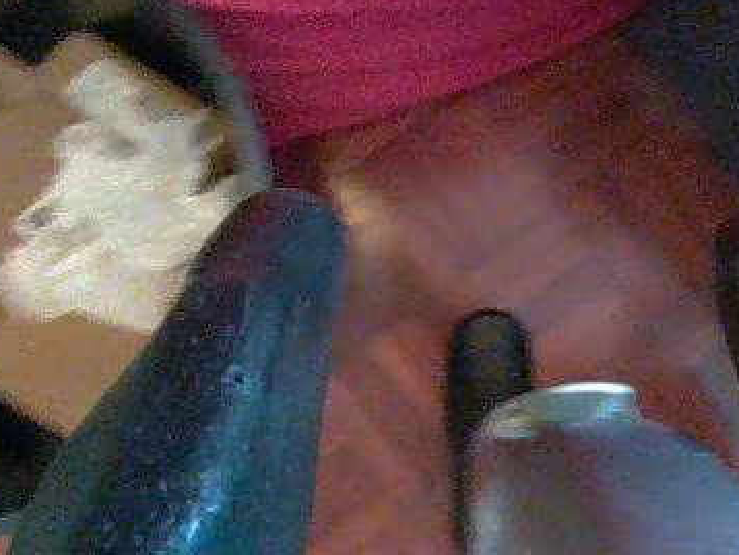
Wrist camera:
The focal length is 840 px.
Could you estimate how far the spot at pixel (387, 512) is from the camera in millimetres?
Roughly 674 mm

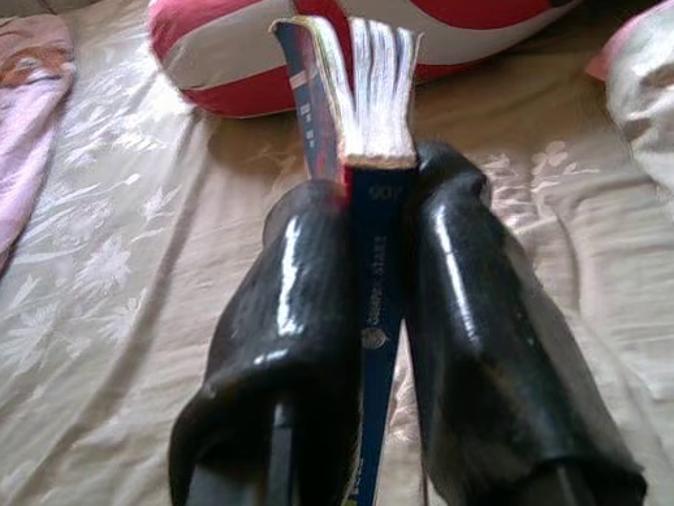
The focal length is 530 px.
Could you estimate how far the book located at (372, 121) is from the camera in millimetres?
Roughly 83 mm

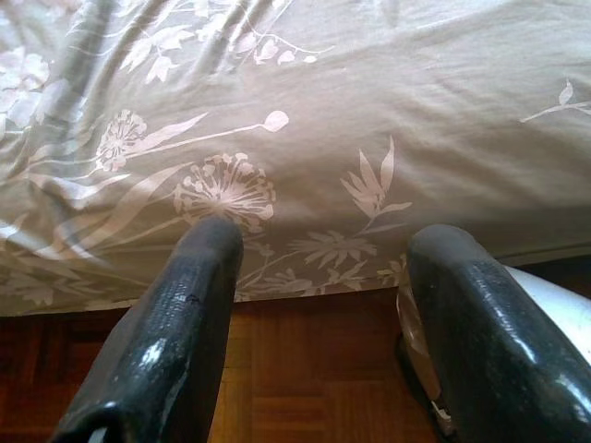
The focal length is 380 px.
Could you estimate how far the wooden floor located at (305, 368) is from the camera in millimetres?
Roughly 662 mm

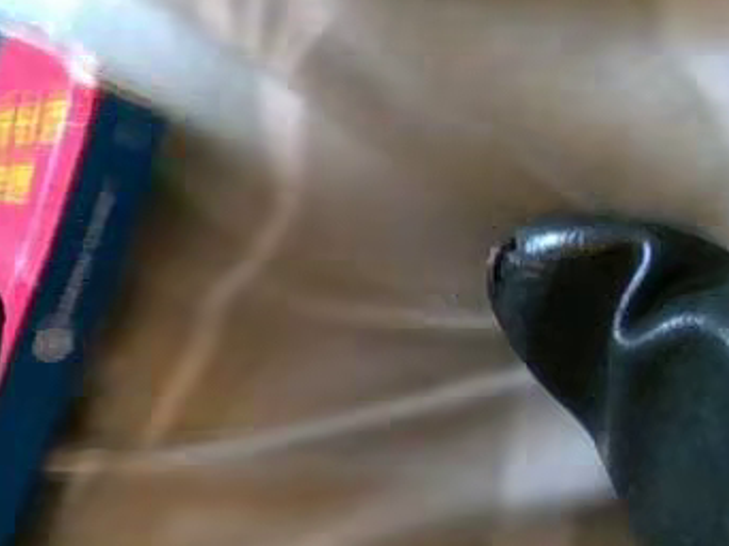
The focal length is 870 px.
Could you estimate how far the spot at pixel (371, 474) is from the camera in millimetres?
Roughly 109 mm

